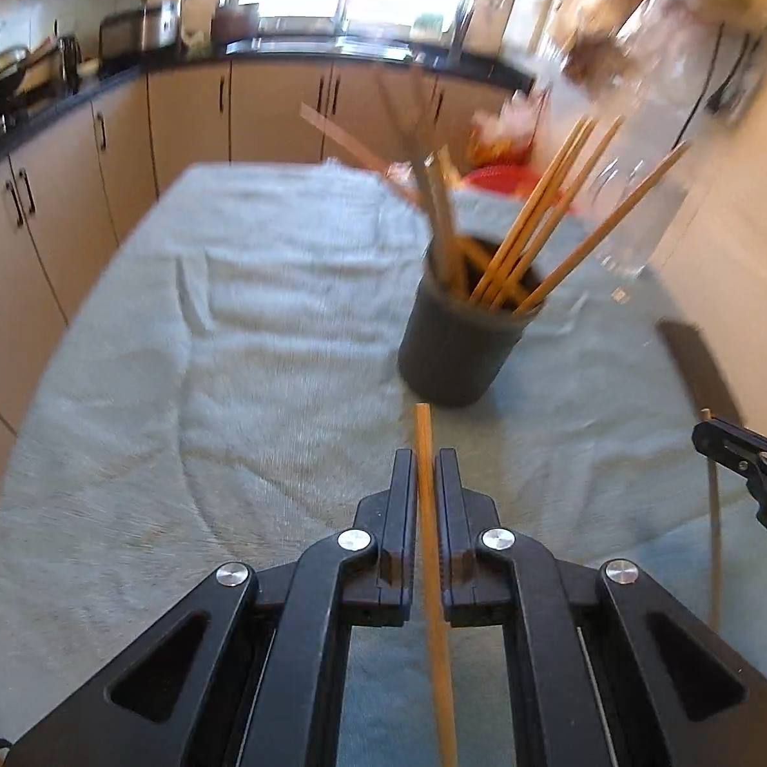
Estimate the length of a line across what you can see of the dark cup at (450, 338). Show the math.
Actual span ~ 6.9 cm
Edge pixels: (408, 320), (504, 361)
Span in pixels = sqrt((504 - 408)**2 + (361 - 320)**2) = 104 px
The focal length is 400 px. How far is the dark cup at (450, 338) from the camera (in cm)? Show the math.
Distance = focal length * actual span / span in pixels = 400 * 6.9 / 104 = 26.5 cm
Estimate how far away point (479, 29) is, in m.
1.331
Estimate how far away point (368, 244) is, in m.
0.403
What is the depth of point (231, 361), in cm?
27.2
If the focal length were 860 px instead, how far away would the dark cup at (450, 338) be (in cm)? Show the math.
Distance = focal length * actual span / span in pixels = 860 * 6.9 / 104 = 57.1 cm
